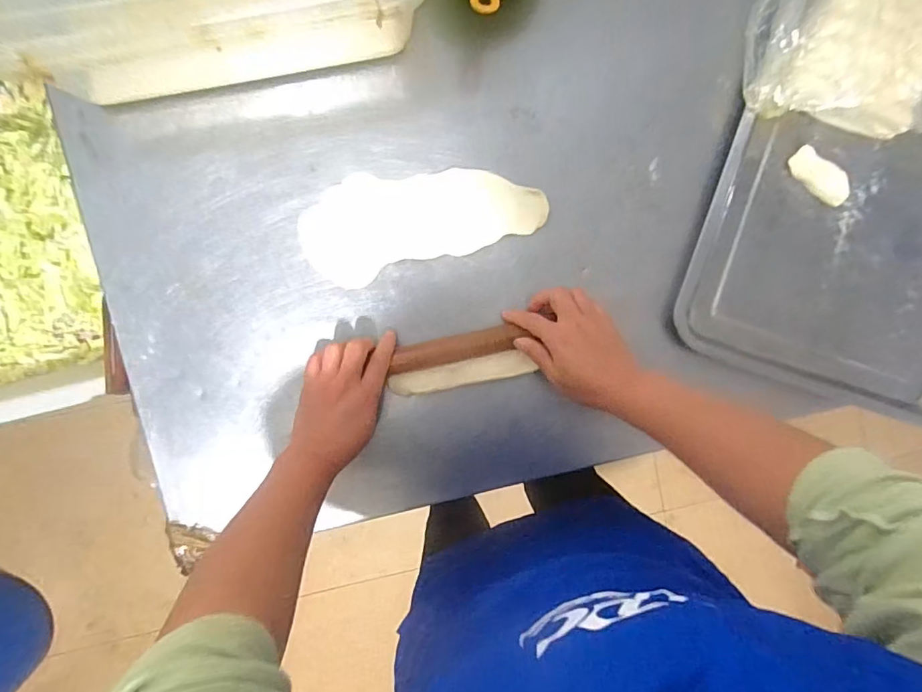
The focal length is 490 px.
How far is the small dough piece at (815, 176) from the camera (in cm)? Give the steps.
Edge pixels: (791, 155), (848, 198)
Physical size ≈ 7.6 cm
Apparent size = sqrt((848 - 791)^2 + (198 - 155)^2) = 71 px
Distance from the camera = focal length * physical size / apparent size = 490 * 7.6 / 71 = 52.5 cm
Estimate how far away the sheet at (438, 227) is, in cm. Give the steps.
Edge pixels: (310, 265), (543, 192)
Physical size ≈ 25.6 cm
Apparent size = sqrt((543 - 310)^2 + (265 - 192)^2) = 244 px
Distance from the camera = focal length * physical size / apparent size = 490 * 25.6 / 244 = 51.4 cm
